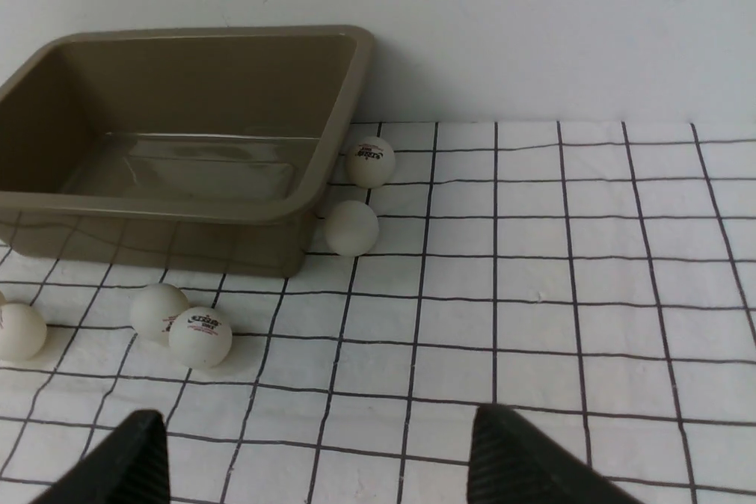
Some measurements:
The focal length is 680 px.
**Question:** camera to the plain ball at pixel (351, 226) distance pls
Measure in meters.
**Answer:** 0.476m

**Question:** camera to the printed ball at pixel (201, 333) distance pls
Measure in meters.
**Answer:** 0.419m

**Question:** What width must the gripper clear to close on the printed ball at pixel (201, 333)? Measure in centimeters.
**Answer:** 3.9cm

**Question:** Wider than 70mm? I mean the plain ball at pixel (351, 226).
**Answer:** no

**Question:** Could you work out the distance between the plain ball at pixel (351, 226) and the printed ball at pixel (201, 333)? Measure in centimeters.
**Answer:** 13.3cm

